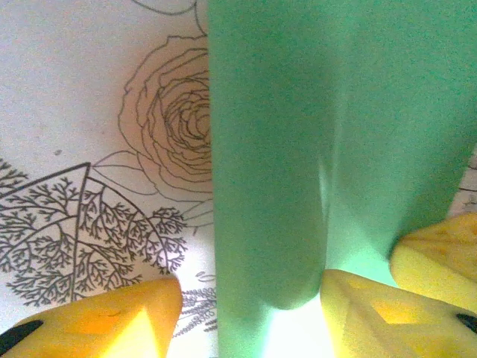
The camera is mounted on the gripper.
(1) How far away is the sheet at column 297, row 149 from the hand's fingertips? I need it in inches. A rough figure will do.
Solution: 2in
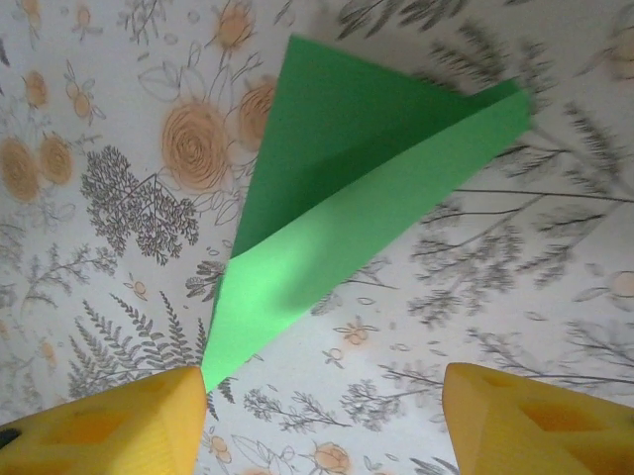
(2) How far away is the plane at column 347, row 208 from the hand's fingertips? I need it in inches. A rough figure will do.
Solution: 2in
